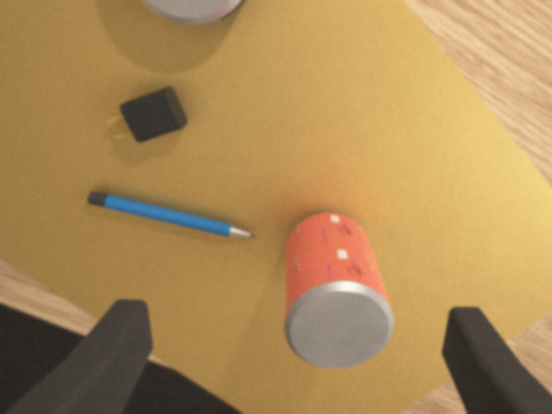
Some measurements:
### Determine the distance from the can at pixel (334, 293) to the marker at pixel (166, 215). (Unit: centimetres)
16.4 centimetres.

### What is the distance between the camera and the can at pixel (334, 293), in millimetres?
269 millimetres.

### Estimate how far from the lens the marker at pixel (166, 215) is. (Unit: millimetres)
361 millimetres.

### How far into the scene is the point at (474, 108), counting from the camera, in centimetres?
32.5 centimetres.

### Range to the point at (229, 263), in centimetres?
39.1 centimetres.

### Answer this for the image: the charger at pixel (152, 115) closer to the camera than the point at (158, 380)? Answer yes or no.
Yes.

